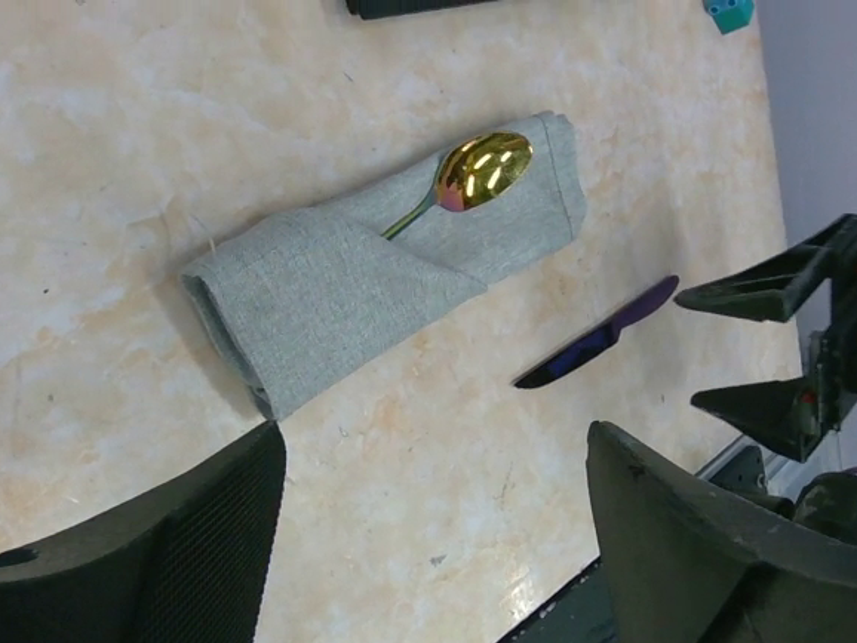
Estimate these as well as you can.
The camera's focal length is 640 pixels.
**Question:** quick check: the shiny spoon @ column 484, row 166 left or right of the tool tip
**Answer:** Right

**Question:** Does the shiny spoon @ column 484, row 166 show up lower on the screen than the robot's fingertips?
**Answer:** No

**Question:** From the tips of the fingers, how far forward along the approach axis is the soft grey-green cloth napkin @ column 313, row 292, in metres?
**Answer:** 0.135 m

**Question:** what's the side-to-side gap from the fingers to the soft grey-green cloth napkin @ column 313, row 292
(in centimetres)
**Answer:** 5.8 cm left

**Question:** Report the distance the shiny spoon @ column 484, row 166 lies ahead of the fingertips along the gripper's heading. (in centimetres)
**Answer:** 24.0 cm

